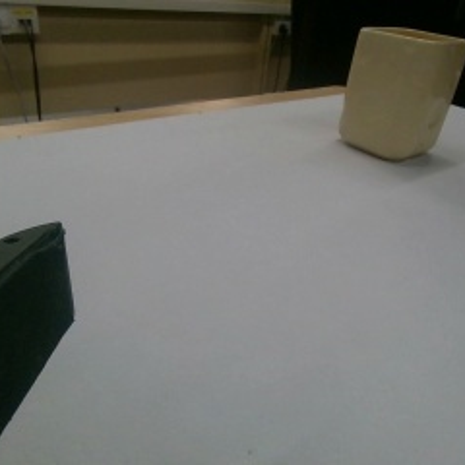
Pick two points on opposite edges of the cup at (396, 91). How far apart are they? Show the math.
True span: about 9.7 cm
Endpoints: (349, 80), (449, 105)
Span in pixels = sqrt((449 - 349)^2 + (105 - 80)^2) = 103 px
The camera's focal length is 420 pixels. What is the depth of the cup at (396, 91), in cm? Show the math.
Distance from the camera = focal length * true span / span in pixels = 420 * 9.7 / 103 = 39.6 cm
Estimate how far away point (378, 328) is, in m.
0.215
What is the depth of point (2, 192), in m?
0.292
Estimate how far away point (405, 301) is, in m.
0.235
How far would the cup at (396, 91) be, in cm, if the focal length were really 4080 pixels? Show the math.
Distance from the camera = focal length * true span / span in pixels = 4080 * 9.7 / 103 = 384.2 cm
